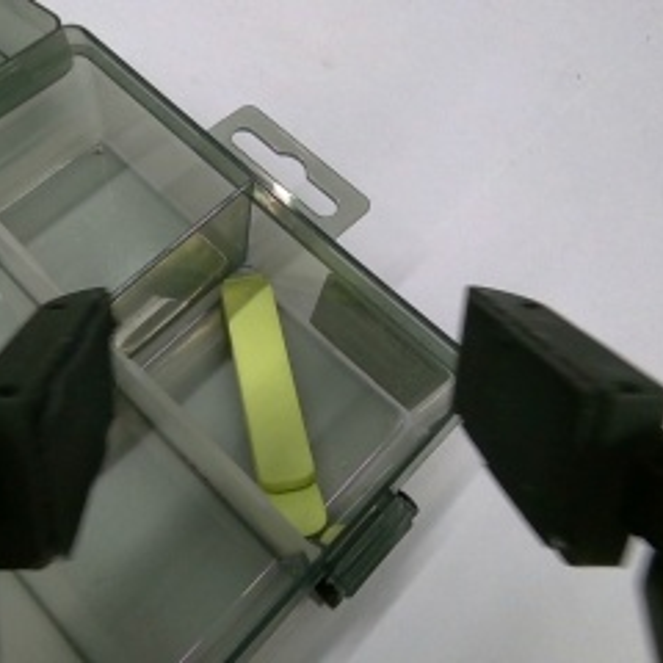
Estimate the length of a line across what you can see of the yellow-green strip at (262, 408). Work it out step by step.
Actual size ≈ 1.3 cm
Opposite edges: (243, 413), (297, 400)
Size in the image = √((297 - 243)² + (413 - 400)²) = 56 px
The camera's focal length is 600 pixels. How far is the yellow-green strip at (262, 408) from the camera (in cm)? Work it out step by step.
Depth = focal length × actual size / size in the image = 600 × 1.3 / 56 = 13.9 cm
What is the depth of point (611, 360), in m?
0.073
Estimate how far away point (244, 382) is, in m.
0.146
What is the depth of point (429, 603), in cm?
13.9
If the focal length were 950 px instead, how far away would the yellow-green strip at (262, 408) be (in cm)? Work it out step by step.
Depth = focal length × actual size / size in the image = 950 × 1.3 / 56 = 22.1 cm
